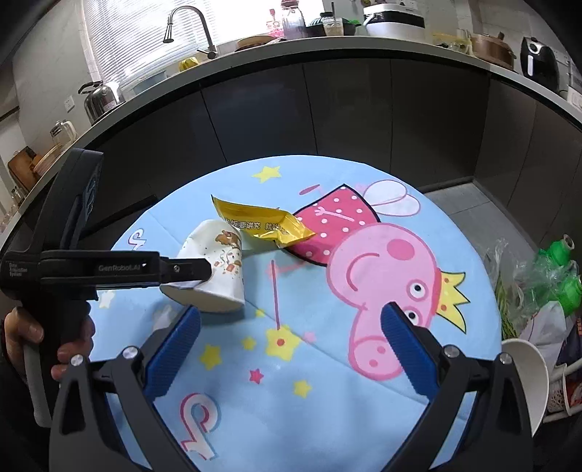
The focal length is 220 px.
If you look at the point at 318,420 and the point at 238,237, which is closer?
the point at 318,420

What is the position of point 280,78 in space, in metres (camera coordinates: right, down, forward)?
(-0.036, -0.532, 0.587)

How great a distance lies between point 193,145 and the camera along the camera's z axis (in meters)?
0.690

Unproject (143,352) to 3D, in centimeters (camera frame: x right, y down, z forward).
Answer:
(-5.8, 4.3, 6.5)

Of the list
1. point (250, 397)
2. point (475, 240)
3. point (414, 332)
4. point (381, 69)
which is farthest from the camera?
point (475, 240)

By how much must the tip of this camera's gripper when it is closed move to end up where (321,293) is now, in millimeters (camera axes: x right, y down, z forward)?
(26, 10, 69)

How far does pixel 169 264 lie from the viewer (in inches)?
5.82

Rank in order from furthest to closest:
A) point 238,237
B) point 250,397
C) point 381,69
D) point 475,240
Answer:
point 475,240, point 381,69, point 238,237, point 250,397

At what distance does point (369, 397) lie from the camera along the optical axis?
0.420 ft

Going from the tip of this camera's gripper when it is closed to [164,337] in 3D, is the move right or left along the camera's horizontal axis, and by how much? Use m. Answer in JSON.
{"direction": "left", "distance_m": 0.054}

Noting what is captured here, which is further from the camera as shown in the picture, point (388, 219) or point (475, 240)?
point (475, 240)

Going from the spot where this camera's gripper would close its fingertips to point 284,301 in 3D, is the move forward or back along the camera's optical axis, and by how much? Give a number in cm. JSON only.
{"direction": "forward", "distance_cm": 7.0}

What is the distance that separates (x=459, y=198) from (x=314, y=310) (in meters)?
1.290

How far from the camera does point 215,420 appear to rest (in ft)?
0.433

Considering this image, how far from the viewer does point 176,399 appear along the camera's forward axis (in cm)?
14.6

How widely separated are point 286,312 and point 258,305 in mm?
29

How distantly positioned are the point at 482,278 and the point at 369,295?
126 millimetres

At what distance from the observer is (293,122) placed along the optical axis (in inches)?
27.93

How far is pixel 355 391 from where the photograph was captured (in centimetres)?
13.4

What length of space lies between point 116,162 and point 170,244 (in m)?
0.696

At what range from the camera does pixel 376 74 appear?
0.602 m

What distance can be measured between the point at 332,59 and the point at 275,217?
689 millimetres

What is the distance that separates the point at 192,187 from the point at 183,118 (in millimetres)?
430

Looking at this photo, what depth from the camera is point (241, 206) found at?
21.8 cm

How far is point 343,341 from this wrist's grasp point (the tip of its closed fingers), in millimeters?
68

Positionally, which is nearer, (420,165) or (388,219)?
(388,219)

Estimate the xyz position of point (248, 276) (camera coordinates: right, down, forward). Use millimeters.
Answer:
(-44, 36, 226)
